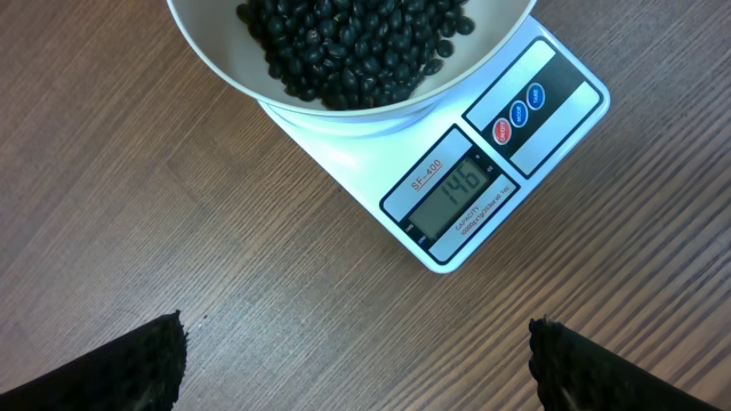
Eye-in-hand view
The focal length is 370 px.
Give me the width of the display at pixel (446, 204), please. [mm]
I'd say 22 mm.
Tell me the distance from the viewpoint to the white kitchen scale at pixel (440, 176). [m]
It's 0.223 m away.
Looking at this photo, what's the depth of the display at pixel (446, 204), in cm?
Roughly 22.3 cm.
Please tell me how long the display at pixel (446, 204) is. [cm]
Maybe 5.1 cm.
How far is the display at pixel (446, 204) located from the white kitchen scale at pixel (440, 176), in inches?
Approximately 0.7 in.
